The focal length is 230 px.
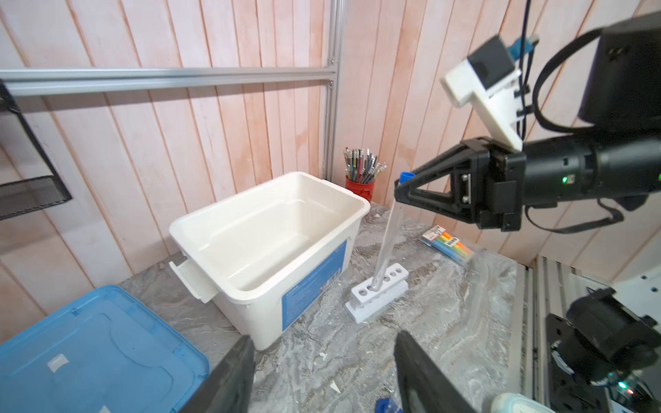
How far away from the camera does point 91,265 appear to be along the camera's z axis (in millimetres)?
462

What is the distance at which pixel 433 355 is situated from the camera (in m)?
0.419

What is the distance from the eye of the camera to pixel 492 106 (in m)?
0.196

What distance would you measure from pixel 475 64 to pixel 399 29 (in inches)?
23.84

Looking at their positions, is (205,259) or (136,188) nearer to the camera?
(205,259)

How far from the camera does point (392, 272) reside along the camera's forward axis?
0.508 meters

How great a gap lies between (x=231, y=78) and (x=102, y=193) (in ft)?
1.110

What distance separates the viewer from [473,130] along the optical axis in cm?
64.3

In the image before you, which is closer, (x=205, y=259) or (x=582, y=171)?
(x=582, y=171)

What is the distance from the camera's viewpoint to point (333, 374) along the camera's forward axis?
0.384 meters

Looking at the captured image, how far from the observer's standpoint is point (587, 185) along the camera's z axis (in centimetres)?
19.4

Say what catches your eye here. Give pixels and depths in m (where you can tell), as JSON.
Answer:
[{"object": "blue-capped tube", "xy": [388, 236]}, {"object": "white rack", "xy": [379, 291], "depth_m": 0.462}]

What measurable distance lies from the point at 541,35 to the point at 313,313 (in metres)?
0.748

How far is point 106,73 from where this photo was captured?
0.363 metres

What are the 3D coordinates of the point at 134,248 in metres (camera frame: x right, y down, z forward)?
(-0.420, 0.073, 0.513)

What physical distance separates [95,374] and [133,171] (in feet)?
1.101

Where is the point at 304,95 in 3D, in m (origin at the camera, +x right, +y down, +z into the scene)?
(-0.063, -0.367, 0.772)

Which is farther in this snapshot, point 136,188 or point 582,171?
point 136,188
